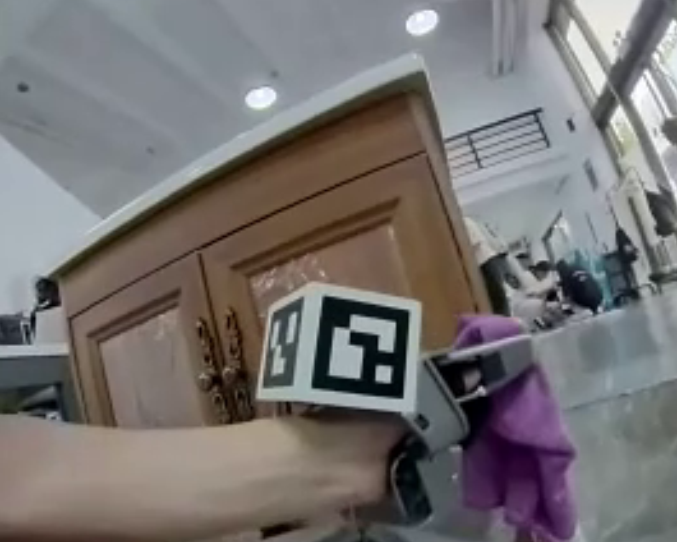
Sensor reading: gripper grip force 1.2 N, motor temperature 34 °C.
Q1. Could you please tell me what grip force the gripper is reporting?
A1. The gripper is reporting a grip force of 1.2 N.

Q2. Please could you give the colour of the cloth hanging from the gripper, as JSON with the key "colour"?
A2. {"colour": "purple"}

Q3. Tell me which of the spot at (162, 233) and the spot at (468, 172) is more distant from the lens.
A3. the spot at (468, 172)

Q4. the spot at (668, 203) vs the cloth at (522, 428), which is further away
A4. the spot at (668, 203)

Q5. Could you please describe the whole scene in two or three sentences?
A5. A bare forearm reaches across the front of a wooden cabinet with two doors and a pale top, beside a gripper-like device that carries a marked cube and holds a cloth. The view is tilted, and behind the cabinet there is a bright indoor space with ceiling lights, a railing, tall windows and some people in the background.

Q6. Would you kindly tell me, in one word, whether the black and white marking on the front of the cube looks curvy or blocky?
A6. Blocky

